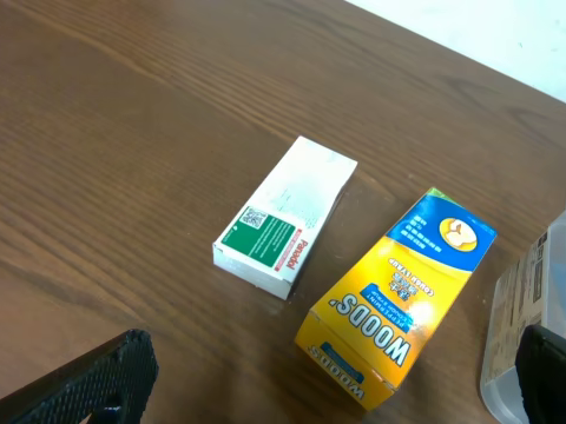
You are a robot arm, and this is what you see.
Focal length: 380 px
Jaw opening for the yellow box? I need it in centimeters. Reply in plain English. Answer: That'd be about 5 cm.
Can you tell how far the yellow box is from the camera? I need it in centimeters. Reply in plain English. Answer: It's about 20 cm away.
